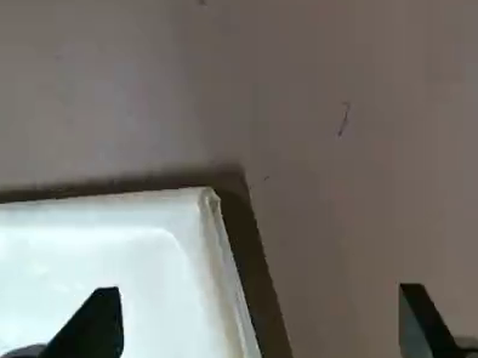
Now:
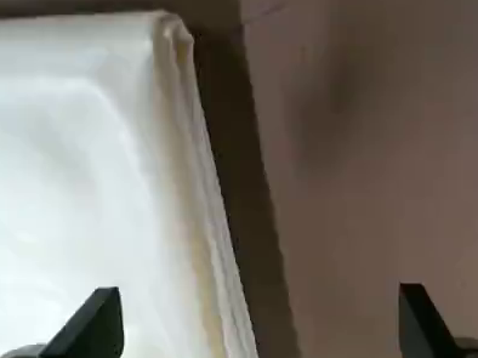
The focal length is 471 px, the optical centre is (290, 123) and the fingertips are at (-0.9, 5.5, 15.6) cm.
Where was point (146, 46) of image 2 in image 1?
[195, 206]
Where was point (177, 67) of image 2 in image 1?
[212, 215]
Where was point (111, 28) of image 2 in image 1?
[170, 197]
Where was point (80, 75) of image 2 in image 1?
[151, 224]
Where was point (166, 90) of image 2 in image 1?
[208, 230]
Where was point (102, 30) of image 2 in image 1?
[164, 199]
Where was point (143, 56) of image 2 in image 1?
[194, 212]
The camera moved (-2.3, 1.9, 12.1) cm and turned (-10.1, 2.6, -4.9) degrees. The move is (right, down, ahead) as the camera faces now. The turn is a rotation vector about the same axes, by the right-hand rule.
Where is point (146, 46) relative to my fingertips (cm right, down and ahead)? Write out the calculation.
In image 1: (195, 206)
Lens distortion: small
Corrected for the turn = (195, 206) rotated by (10.1, -2.6, 4.9) degrees = (171, 113)
Parallax in y = 113 - 46 = 67 px
Pixels from centre = 113 - 123 = -10 px
Depth = (focal length * move down - pixels from centre * move ahead) / parallax = (471 * 1.9 - (-10) * 12.1) / 67 = (894.9 - (-121)) / 67 = 1015.9 / 67 = 15.2 cm
Right of the camera = (x - centre x) * depth / focal length = (146 - 290) * 15.2 / 471 = -4.6 cm
Down from the camera = (y - centre y) * depth / focal length = (46 - 123) * 15.2 / 471 = -2.5 cm
From the fingertips = (right, down, depth) - fingertips = (-4.6, -2.5, 15.2) - (-0.9, 5.5, 15.6) = (-3.7, -8.0, -0.4) cm
Would the fingertips close on that exact spot? no
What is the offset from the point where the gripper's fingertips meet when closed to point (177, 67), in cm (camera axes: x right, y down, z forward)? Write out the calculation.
In image 1: (212, 215)
Lens distortion: small
Corrected for the turn = (212, 215) rotated by (10.1, -2.6, 4.9) degrees = (187, 124)
Parallax in y = 124 - 67 = 57 px
Pixels from centre = 124 - 123 = 1 px
Depth = (focal length * move down - pixels from centre * move ahead) / parallax = (471 * 1.9 - 1 * 12.1) / 57 = (894.9 - 12.1) / 57 = 882.8 / 57 = 15.5 cm
Right of the camera = (x - centre x) * depth / focal length = (177 - 290) * 15.5 / 471 = -3.7 cm
Down from the camera = (y - centre y) * depth / focal length = (67 - 123) * 15.5 / 471 = -1.8 cm
From the fingertips = (right, down, depth) - fingertips = (-3.7, -1.8, 15.5) - (-0.9, 5.5, 15.6) = (-2.8, -7.3, -0.1) cm
Would the fingertips close on that exact spot? no
